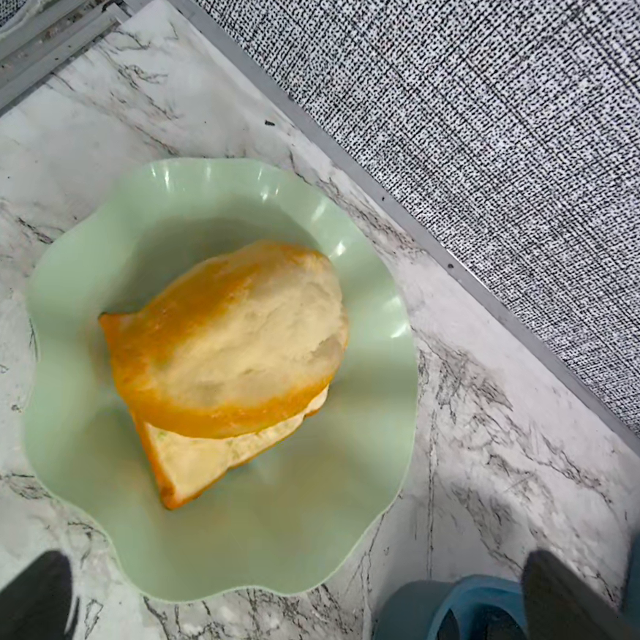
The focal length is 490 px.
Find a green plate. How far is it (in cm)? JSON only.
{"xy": [279, 520], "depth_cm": 27.8}
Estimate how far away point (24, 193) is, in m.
0.29
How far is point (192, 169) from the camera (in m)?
0.28
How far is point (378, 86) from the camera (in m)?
0.40
